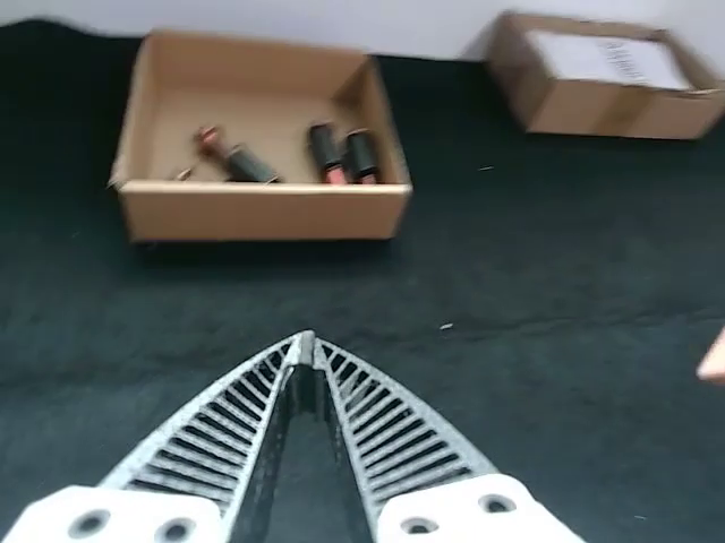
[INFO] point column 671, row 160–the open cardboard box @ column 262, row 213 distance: 39cm
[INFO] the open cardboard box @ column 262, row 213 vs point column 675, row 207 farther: Point column 675, row 207
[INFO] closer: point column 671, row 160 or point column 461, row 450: Point column 461, row 450
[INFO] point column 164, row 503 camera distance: 7cm
